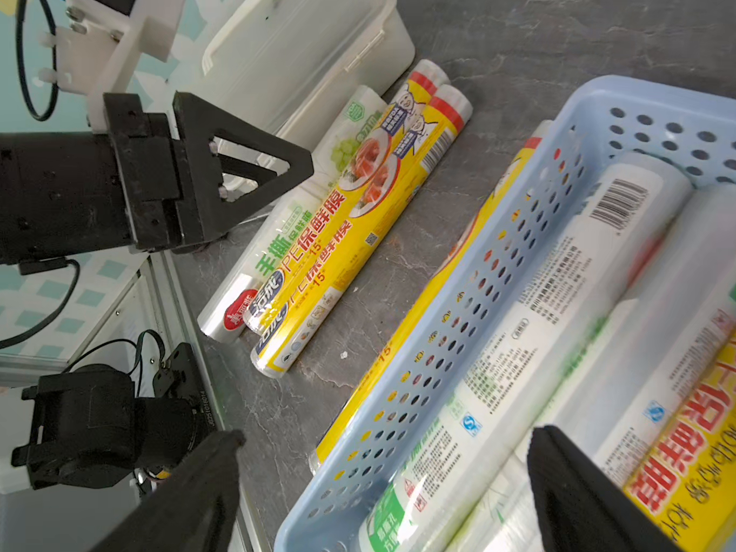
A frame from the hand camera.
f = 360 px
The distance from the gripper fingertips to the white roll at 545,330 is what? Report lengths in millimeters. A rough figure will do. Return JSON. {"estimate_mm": 163}
